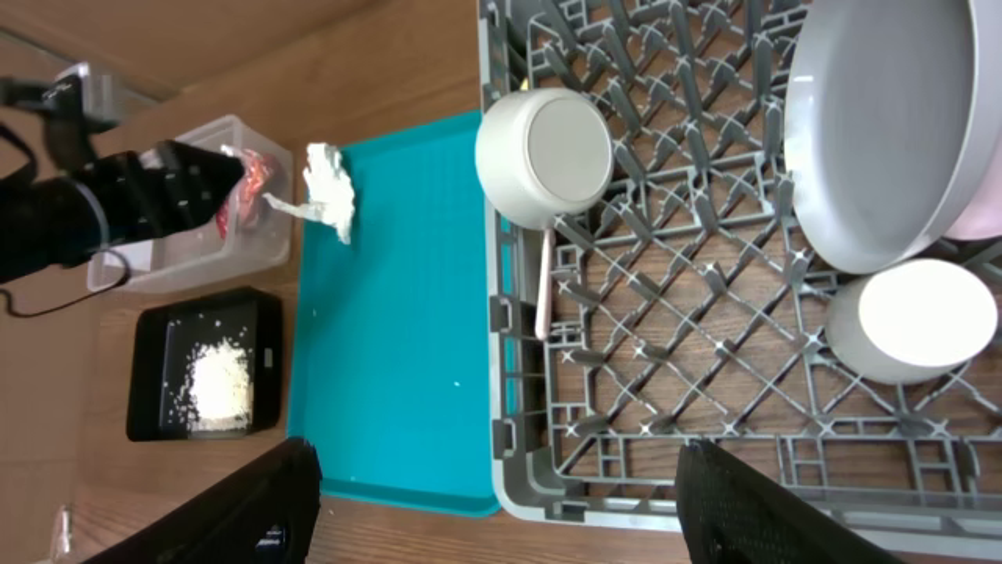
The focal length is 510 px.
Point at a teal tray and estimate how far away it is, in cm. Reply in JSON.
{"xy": [392, 368], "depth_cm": 56.0}
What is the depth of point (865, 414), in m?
0.35
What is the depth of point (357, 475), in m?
0.56
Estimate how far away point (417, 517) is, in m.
0.51
